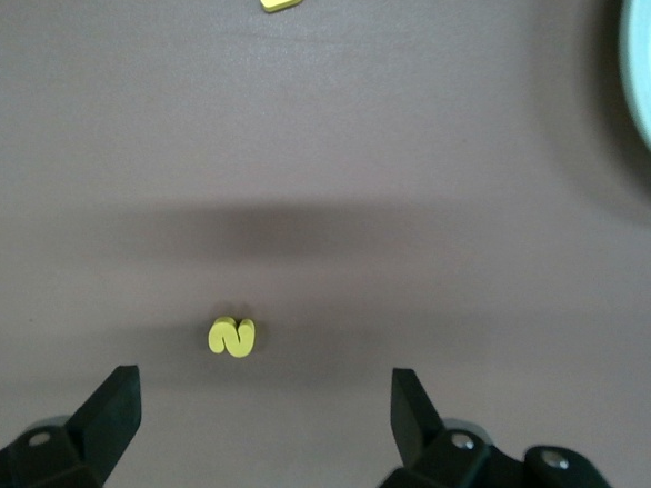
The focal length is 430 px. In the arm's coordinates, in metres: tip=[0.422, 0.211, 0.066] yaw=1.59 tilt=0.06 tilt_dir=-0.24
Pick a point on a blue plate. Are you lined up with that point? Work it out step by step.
Blue plate: at (634, 16)
Where the gripper would land: (279, 308)
Gap right in the image ≈ 0.156 m
Gap up in the image ≈ 0.141 m
Image right, in the arm's axes = (cos(yaw), sin(yaw)) = (cos(1.59), sin(1.59)) = (-0.019, 1.000)
Image up, in the arm's axes = (-sin(yaw), cos(yaw)) = (-1.000, -0.019)
Move = gap right × image right + gap up × image up = 0.156 × (-0.019, 1.000) + 0.141 × (-1.000, -0.019) = (-0.144, 0.153) m
New position = tip + move = (0.422, 0.211) + (-0.144, 0.153) = (0.278, 0.364) m
Length of the move = √((-0.144)² + 0.153²) = 0.210 m
Lined up (within 0.02 m)? 0.210 ≥ 0.02, so no
